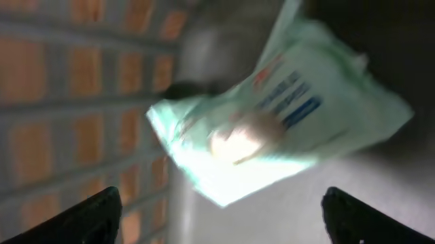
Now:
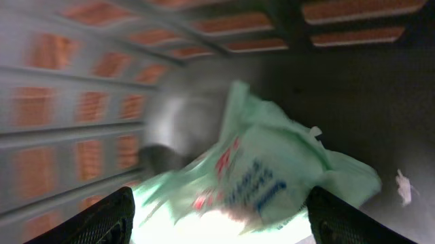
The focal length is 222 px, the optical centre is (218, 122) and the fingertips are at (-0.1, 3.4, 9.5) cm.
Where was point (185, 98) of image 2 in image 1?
[220, 29]
